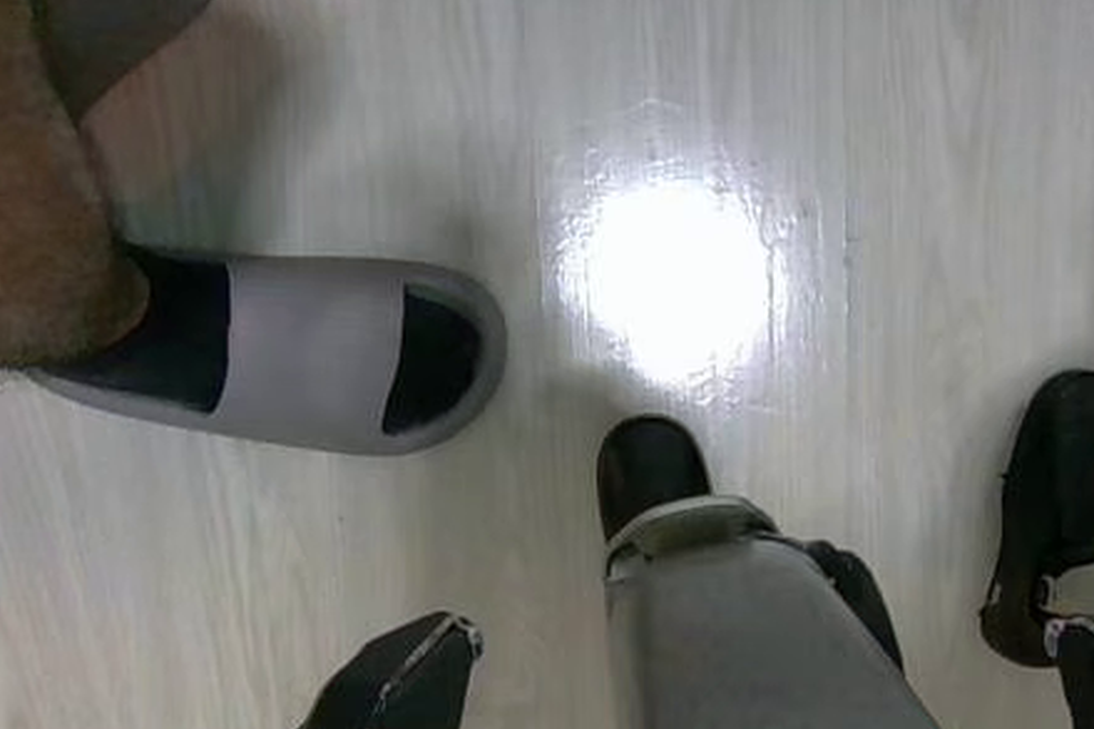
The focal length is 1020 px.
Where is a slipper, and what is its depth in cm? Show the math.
Pixel: (344, 354)
Endpoints: (267, 439), (277, 260)
Span in the image = √((277 − 267)² + (439 − 260)²) = 179 px
Physical span ≈ 9.8 cm
Depth = focal length × physical span / span in the image = 1020 × 9.8 / 179 = 55.8 cm
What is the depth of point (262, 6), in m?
0.542
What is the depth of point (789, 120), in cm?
58.4
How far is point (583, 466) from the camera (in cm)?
61.7
